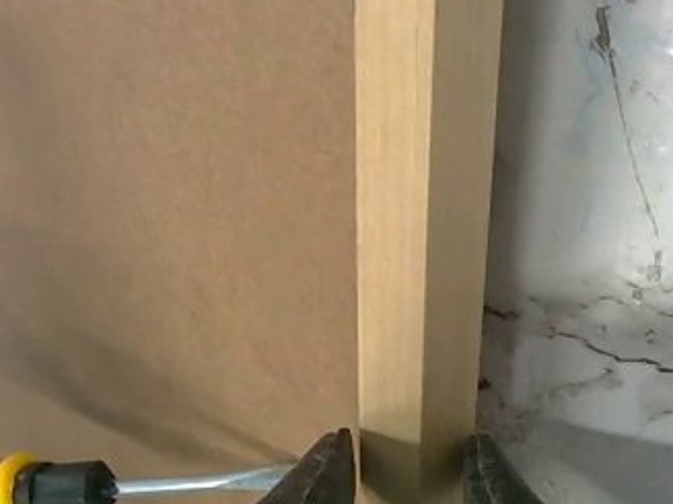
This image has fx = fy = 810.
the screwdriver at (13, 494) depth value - 7.2 inches
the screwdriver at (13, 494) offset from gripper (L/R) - 3.6 inches left
